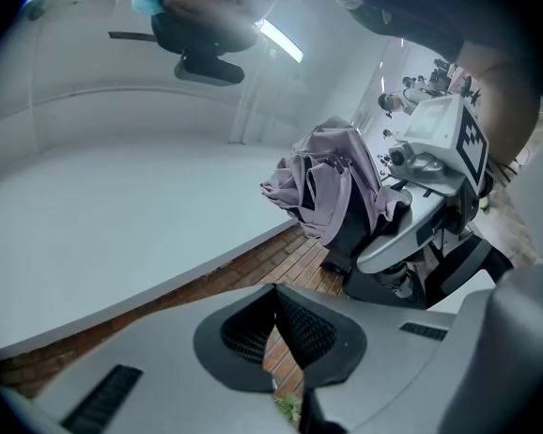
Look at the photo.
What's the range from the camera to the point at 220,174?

96.0 cm

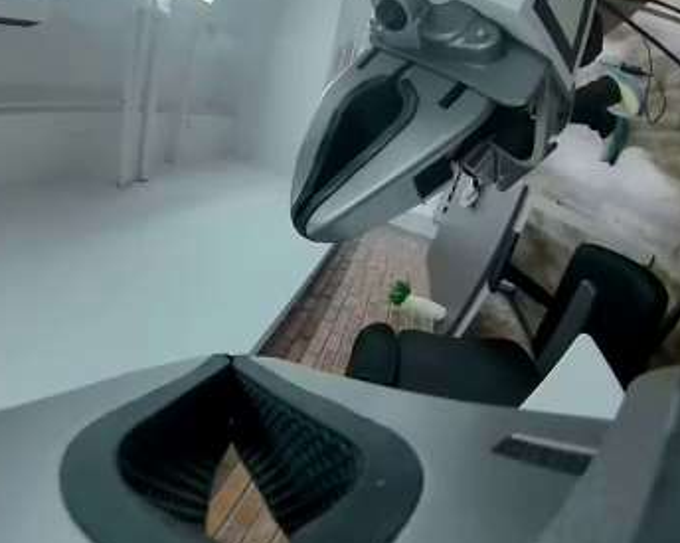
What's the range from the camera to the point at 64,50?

97.7 cm

